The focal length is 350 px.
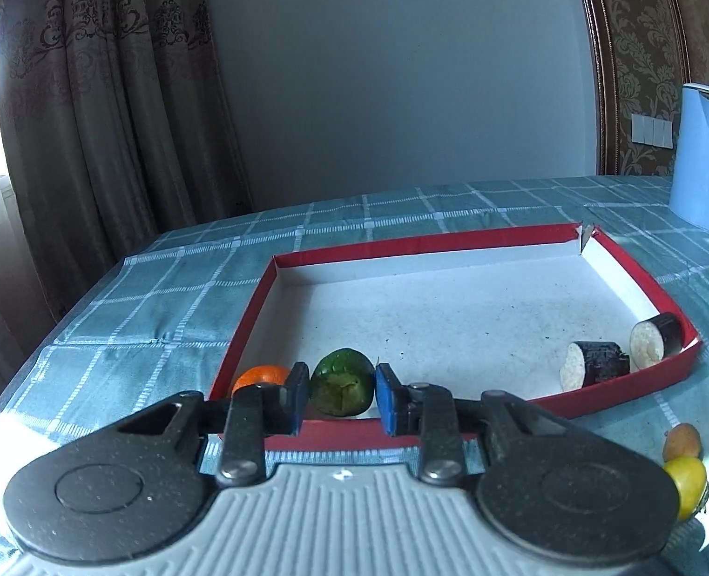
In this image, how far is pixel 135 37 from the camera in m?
0.583

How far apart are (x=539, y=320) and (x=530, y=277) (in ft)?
0.192

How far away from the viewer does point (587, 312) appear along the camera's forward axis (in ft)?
0.765

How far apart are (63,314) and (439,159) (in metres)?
1.124

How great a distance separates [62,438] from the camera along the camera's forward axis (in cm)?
17.7

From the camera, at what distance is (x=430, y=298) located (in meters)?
0.278

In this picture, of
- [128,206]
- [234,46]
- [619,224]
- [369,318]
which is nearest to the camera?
[369,318]

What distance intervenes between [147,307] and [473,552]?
1.265ft

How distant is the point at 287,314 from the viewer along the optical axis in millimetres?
286

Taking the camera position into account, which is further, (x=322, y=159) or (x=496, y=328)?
(x=322, y=159)

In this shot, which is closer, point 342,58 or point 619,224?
point 619,224

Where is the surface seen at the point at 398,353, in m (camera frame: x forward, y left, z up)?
(0.231, -0.030, -0.044)

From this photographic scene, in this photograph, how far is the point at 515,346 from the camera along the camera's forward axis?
21.9 cm

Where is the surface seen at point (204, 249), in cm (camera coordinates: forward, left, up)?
(44.8, 20.7, 5.4)

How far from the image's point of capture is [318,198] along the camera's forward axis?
1205 millimetres

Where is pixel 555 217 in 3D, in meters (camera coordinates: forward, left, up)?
(0.396, -0.265, 0.093)

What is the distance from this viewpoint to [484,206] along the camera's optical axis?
0.454 meters

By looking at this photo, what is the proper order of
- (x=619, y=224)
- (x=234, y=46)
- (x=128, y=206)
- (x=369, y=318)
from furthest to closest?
(x=234, y=46)
(x=128, y=206)
(x=619, y=224)
(x=369, y=318)

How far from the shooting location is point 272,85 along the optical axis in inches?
39.87

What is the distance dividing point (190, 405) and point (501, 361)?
0.189 meters

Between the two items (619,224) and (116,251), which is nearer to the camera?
(619,224)

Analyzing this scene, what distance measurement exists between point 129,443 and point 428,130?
3.673 ft

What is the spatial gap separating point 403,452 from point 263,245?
33.6 cm
